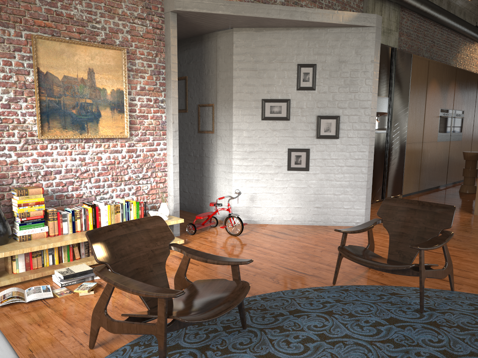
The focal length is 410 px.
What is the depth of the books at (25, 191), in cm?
421.7
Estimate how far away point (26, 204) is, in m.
4.207
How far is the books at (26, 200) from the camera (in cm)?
421.5
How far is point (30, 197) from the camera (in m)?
4.204
